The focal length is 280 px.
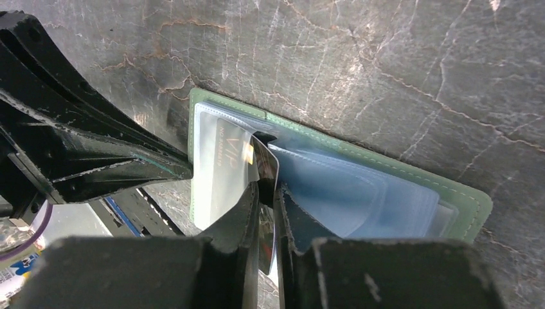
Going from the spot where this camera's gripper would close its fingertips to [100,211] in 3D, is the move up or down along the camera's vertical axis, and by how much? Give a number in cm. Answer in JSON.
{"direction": "down", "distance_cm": 5.3}

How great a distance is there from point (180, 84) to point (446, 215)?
0.166 metres

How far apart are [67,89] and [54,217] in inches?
19.56

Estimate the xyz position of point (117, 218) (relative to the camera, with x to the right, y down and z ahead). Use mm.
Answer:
(-172, 71, 311)

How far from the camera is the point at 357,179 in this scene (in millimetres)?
121

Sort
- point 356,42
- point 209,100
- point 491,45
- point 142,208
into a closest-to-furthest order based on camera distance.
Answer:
point 491,45 < point 356,42 < point 209,100 < point 142,208

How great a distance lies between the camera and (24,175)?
0.156 m

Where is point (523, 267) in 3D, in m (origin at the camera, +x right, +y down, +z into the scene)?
(0.089, 0.039, 0.098)

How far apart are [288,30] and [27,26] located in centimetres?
12.9

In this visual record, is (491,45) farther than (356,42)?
No

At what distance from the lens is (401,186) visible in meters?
0.112

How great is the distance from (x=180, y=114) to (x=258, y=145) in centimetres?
7.9

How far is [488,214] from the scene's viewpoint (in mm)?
99

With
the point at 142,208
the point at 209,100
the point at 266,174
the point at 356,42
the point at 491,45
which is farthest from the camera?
the point at 142,208

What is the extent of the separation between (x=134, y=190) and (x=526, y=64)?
29.4 centimetres

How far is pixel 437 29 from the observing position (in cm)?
9.3

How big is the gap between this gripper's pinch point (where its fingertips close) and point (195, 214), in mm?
78

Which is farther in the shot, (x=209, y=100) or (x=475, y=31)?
(x=209, y=100)

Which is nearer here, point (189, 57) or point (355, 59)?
point (355, 59)

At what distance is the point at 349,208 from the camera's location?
12.6 cm

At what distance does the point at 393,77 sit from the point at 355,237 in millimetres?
72

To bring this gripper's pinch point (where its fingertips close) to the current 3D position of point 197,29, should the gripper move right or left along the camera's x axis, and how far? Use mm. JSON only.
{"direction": "left", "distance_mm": 41}

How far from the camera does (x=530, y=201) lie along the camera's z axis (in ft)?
0.299

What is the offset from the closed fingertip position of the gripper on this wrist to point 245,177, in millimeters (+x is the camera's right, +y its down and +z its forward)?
(-13, -4, 8)

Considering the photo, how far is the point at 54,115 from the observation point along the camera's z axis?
136mm

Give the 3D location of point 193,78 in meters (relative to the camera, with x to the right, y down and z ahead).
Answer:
(-0.049, -0.048, 0.175)

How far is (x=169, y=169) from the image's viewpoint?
184mm
